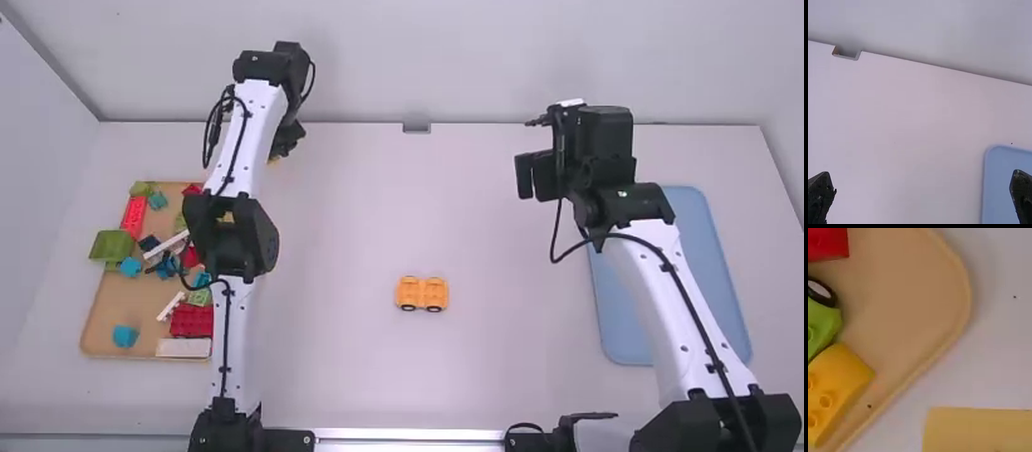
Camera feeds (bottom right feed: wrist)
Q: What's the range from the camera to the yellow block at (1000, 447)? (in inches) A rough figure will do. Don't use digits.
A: three inches
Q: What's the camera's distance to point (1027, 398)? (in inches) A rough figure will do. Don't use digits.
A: nine inches
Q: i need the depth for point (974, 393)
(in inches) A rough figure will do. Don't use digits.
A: nine inches
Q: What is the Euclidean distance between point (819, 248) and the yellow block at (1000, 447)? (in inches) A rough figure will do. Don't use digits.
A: eight inches
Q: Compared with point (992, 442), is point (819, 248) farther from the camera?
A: yes
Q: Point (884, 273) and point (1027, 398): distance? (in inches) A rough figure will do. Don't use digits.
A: four inches
